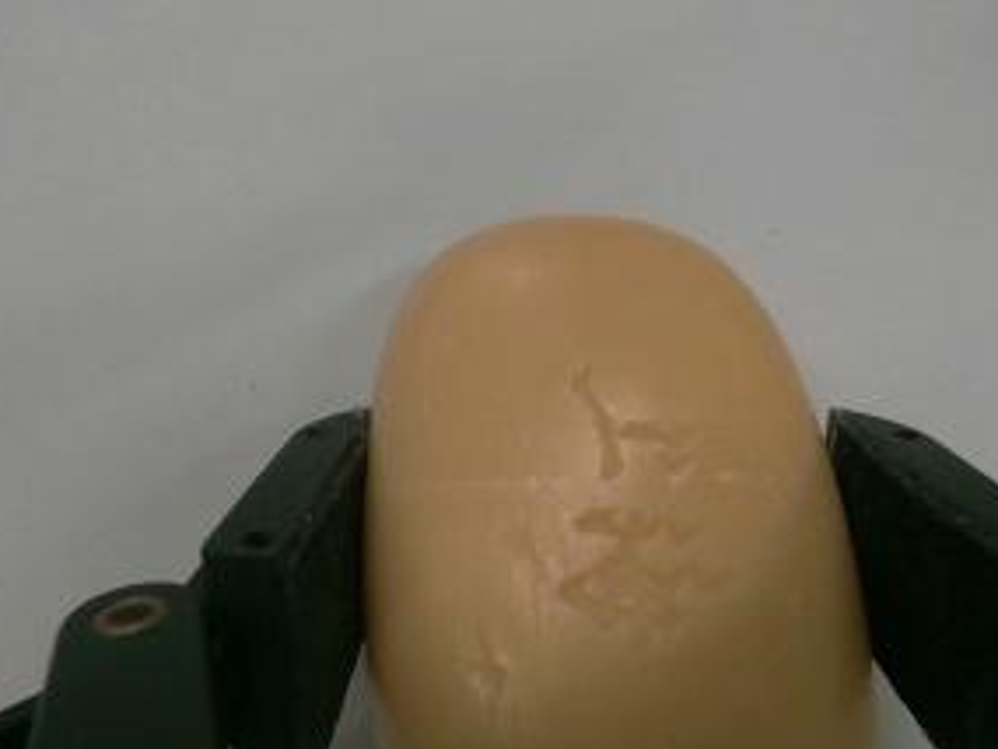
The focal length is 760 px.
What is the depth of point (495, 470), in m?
0.079
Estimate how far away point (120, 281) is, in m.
0.129
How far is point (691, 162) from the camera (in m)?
0.141
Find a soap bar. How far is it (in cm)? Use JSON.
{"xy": [621, 666], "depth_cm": 7.0}
